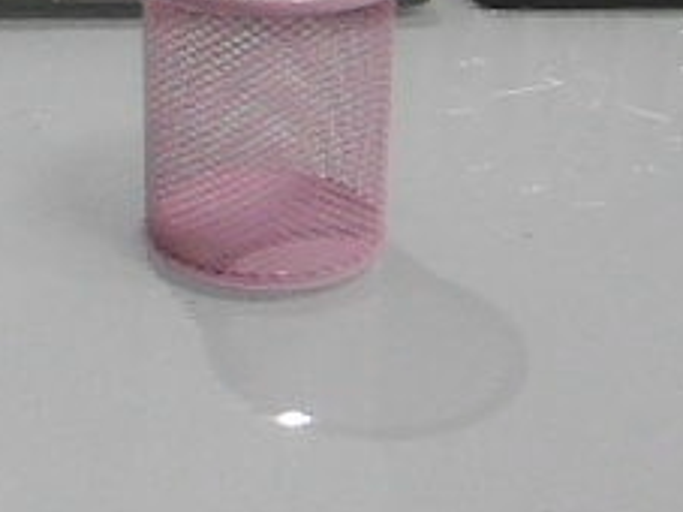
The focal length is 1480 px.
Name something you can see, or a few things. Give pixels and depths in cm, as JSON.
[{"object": "pink mesh pen holder", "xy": [269, 37], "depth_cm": 42.7}]
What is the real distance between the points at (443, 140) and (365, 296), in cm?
12.9
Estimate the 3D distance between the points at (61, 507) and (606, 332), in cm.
17.8
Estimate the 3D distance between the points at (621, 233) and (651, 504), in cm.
14.7
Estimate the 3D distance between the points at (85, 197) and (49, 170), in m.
0.029
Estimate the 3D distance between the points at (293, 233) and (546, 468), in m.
0.107
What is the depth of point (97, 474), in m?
0.386
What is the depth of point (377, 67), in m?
0.450
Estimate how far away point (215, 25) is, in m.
0.428
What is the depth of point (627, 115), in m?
0.591
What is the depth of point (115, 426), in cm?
40.5
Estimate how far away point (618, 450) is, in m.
0.393
